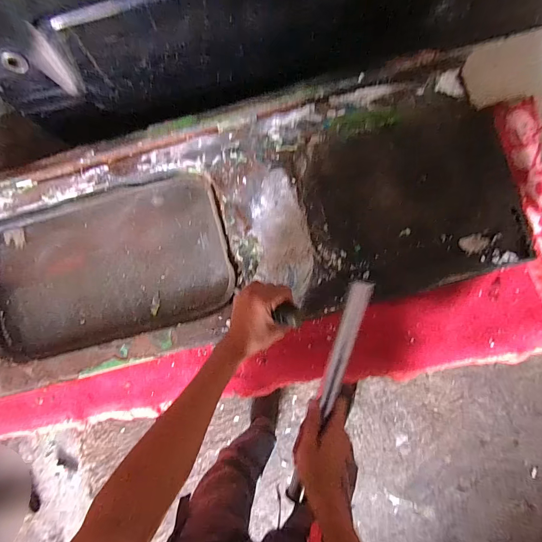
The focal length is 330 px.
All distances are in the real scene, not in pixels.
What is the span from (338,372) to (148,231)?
40.4cm

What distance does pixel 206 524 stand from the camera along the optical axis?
1.920 ft

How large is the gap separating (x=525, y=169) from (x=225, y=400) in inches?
43.23

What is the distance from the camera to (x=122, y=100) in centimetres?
58.1

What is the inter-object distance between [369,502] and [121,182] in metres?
1.31

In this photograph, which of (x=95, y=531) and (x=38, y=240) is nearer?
(x=95, y=531)

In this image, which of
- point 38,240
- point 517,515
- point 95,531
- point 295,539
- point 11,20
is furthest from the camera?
point 517,515

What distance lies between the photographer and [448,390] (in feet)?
3.96

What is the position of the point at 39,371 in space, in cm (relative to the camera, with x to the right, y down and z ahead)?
(-39.7, 17.4, 54.5)

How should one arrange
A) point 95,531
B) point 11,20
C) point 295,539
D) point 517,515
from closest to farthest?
point 95,531 < point 11,20 < point 295,539 < point 517,515

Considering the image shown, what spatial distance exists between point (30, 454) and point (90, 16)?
1588 mm

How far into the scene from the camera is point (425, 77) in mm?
583

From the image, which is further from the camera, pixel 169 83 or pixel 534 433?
pixel 534 433

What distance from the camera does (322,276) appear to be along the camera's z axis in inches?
21.88

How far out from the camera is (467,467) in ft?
3.83

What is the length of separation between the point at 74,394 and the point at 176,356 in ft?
0.69

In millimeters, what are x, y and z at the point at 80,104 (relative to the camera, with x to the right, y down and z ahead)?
(-324, -281, 570)

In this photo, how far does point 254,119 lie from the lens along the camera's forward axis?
0.58 metres

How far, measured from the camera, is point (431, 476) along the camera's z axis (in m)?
1.17

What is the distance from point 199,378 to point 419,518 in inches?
46.82

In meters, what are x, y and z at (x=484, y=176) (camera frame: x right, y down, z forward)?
(0.347, -0.152, 0.567)

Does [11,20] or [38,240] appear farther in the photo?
[38,240]

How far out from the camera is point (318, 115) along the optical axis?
58.5 cm
